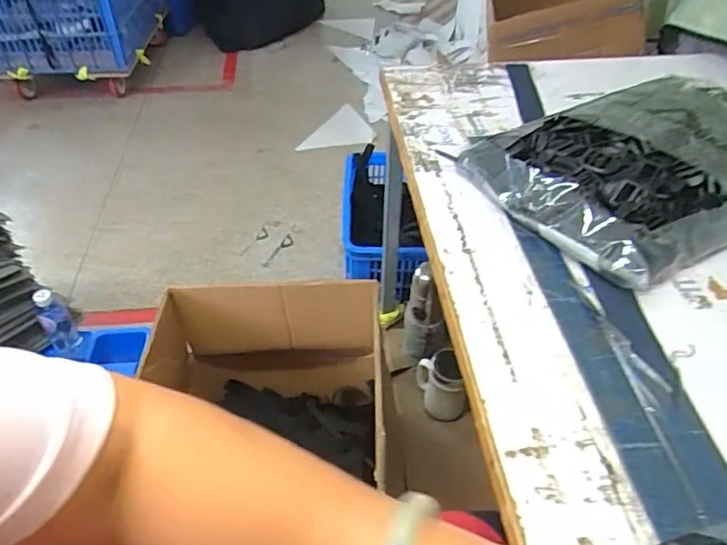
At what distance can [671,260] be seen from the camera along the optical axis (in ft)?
1.75

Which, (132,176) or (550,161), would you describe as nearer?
(550,161)

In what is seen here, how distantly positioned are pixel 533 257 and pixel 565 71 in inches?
19.44

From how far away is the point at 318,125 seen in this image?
214.7 centimetres

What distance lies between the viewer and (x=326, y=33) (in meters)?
2.61

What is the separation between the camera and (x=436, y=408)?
1074 mm

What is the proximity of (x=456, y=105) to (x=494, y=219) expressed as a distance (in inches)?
10.62

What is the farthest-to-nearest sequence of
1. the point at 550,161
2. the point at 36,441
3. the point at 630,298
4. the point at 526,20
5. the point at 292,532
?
1. the point at 526,20
2. the point at 550,161
3. the point at 630,298
4. the point at 292,532
5. the point at 36,441

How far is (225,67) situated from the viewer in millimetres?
2462

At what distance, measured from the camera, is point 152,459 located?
280mm

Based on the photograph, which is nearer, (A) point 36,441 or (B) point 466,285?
(A) point 36,441

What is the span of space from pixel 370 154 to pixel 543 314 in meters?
1.04

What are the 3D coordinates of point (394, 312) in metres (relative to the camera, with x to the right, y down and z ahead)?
(0.069, 0.087, 1.214)

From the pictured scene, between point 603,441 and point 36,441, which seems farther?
point 603,441

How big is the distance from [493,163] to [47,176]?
178.7 centimetres

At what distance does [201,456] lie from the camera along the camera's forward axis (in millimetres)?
286

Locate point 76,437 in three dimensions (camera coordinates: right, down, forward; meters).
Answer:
(-0.126, 0.072, 0.245)

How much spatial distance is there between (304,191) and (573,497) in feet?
5.11

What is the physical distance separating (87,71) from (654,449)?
2.31m

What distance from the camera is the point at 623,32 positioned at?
47.63 inches

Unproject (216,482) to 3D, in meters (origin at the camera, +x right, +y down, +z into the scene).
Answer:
(-0.074, 0.105, 0.281)

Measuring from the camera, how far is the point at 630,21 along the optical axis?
46.57 inches

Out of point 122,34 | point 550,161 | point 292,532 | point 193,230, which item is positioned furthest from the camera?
point 122,34
